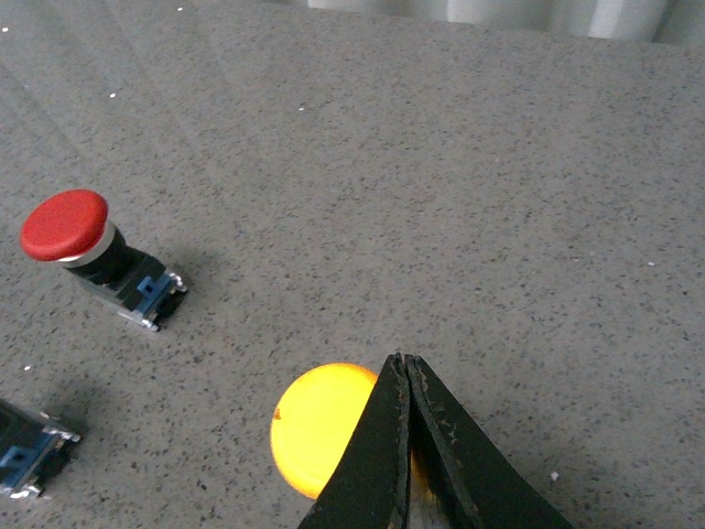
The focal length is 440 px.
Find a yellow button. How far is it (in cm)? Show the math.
Location: (320, 410)
Edge pixels: (286, 479), (341, 363)
Apparent size = sqrt((341 - 286)^2 + (479 - 363)^2) = 128 px
True size: about 3.6 cm
Distance from the camera = focal length * true size / apparent size = 440 * 3.6 / 128 = 12.4 cm
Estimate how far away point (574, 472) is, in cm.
17.9
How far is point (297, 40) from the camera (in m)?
0.39
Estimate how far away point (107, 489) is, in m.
0.20
